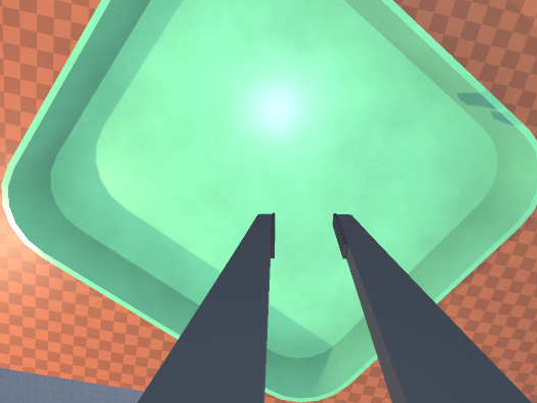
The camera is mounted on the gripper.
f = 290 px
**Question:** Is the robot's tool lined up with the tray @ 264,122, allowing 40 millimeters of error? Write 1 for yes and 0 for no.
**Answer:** 1

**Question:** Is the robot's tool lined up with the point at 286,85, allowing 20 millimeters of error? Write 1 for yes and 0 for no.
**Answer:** 0

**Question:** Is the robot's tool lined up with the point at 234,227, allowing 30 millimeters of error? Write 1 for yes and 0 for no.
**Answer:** 0

